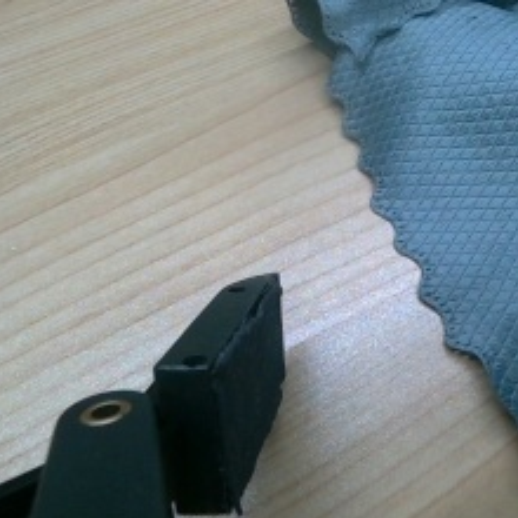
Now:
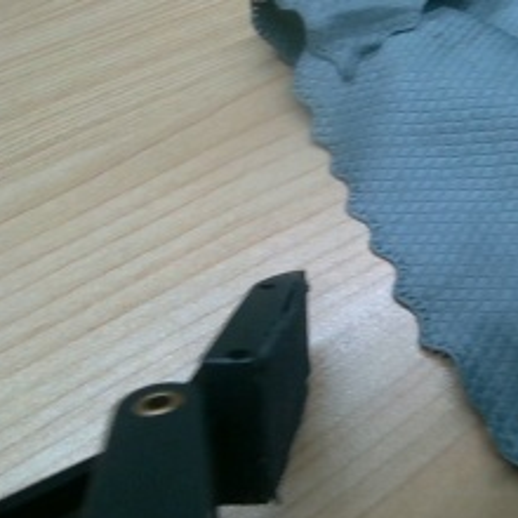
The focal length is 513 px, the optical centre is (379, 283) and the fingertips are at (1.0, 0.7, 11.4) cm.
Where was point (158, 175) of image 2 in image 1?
[204, 166]
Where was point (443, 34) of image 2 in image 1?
[478, 16]
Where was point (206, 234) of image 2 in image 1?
[251, 226]
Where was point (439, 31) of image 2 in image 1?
[473, 14]
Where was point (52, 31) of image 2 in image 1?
[98, 18]
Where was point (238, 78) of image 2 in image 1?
[284, 70]
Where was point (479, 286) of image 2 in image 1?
[505, 287]
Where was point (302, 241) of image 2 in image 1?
[350, 236]
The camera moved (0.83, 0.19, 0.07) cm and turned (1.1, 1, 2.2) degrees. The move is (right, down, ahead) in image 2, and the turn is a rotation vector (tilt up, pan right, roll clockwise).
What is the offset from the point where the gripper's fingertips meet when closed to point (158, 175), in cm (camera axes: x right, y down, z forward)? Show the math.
In image 1: (204, 166)
Lens distortion: small
Without the rotation = (204, 166) rotated by (-1.1, -1, -2.2) degrees = (190, 183)
Shift in x = 190 - 158 = 32 px
Pixels from centre = 190 - 379 = -189 px
Depth = (focal length * move right - pixels from centre * move ahead) / shift = (513 * 0.83 - (-189) * 0.07) / 32 = (425.79 - (-13.23)) / 32 = 439.02 / 32 = 13.7 cm
Right of the camera = (x - centre x) * depth / focal length = (158 - 379) * 13.7 / 513 = -5.9 cm
Down from the camera = (y - centre y) * depth / focal length = (175 - 283) * 13.7 / 513 = -2.9 cm
Offset = (right, down, depth) - fingertips = (-5.9, -2.9, 13.7) - (1.0, 0.7, 11.4) = (-6.9, -3.6, 2.3) cm
Would the fingertips close on that exact spot? no
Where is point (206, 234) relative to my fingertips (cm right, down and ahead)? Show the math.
In image 1: (251, 226)
Lens distortion: small
Without the rotation = (251, 226) rotated by (-1.1, -1, -2.2) degrees = (240, 241)
Shift in x = 240 - 206 = 34 px
Pixels from centre = 240 - 379 = -139 px
Depth = (focal length * move right - pixels from centre * move ahead) / shift = (513 * 0.83 - (-139) * 0.07) / 34 = (425.79 - (-9.73)) / 34 = 435.52 / 34 = 12.8 cm
Right of the camera = (x - centre x) * depth / focal length = (206 - 379) * 12.8 / 513 = -4.3 cm
Down from the camera = (y - centre y) * depth / focal length = (234 - 283) * 12.8 / 513 = -1.2 cm
Offset = (right, down, depth) - fingertips = (-4.3, -1.2, 12.8) - (1.0, 0.7, 11.4) = (-5.3, -1.9, 1.4) cm
Would the fingertips close on that exact spot? no
